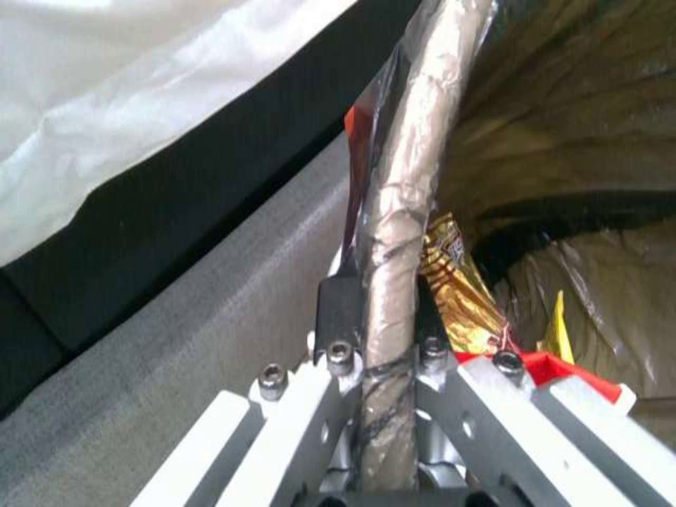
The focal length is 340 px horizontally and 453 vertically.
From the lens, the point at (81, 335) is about 25 centimetres away.
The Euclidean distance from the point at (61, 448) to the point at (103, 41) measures 21 centimetres.
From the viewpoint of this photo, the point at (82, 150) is 16 centimetres away.
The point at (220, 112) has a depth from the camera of 27 centimetres.
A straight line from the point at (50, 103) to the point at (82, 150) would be 2 centimetres long.
